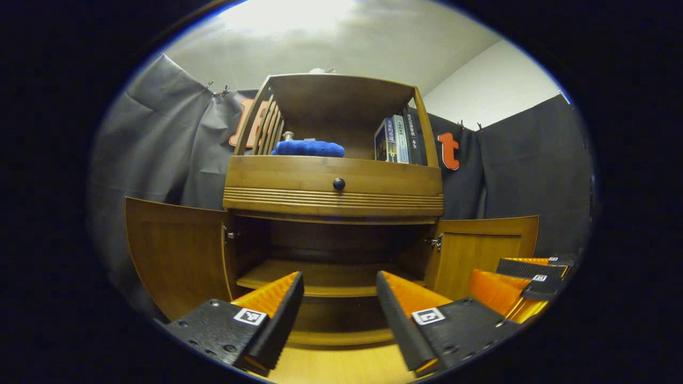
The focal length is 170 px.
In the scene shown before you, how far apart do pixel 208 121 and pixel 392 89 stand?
886mm

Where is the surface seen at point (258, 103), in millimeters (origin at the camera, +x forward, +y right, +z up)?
(442, -274, 338)

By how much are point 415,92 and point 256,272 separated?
2.928ft

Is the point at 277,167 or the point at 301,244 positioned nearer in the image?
the point at 277,167

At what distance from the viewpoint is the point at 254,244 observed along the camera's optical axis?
485 millimetres

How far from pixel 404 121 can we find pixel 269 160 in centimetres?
47.5

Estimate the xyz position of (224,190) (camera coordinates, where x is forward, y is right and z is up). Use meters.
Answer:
(0.324, -0.266, 0.008)

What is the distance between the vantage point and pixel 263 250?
574 millimetres

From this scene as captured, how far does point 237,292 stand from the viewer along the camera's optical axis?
0.306 meters

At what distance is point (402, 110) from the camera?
0.600 metres

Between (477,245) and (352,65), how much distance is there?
5.979ft

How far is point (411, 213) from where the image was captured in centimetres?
35.0

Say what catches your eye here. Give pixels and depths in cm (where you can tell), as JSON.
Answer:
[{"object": "wooden shoe cabinet", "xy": [334, 197], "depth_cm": 34.7}, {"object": "blue folded cloth", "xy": [307, 148], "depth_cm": 39.7}, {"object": "inner shelf", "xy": [315, 277], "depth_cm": 45.1}, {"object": "light wood floor", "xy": [341, 366]}]

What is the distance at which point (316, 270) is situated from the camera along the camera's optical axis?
1.715 feet

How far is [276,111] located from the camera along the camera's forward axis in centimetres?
64.7

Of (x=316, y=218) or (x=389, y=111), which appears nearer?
(x=316, y=218)

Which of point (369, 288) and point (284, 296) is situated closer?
point (284, 296)

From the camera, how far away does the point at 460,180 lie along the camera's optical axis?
0.806m
